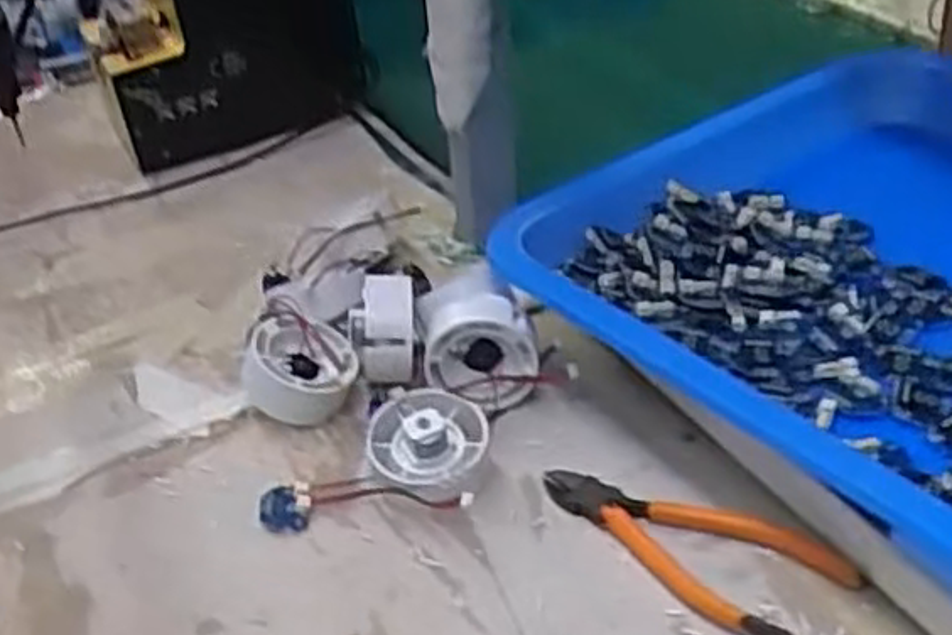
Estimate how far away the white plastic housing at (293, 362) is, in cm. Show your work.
Edges: (242, 369), (360, 369)
Physical size ≈ 5.9 cm
Size in the image = 360 - 242 = 118 px
Focal length ≈ 1110 px
Depth = focal length × physical size / size in the image = 1110 × 5.9 / 118 = 55.5 cm
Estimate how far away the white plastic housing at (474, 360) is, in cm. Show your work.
Edges: (487, 292), (487, 413)
Physical size ≈ 6.0 cm
Size in the image = 413 - 292 = 121 px
Depth = focal length × physical size / size in the image = 1110 × 6.0 / 121 = 55.0 cm
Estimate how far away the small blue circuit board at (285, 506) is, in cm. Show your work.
Edges: (258, 509), (312, 509)
Physical size ≈ 2.4 cm
Size in the image = 312 - 258 = 54 px
Depth = focal length × physical size / size in the image = 1110 × 2.4 / 54 = 49.3 cm
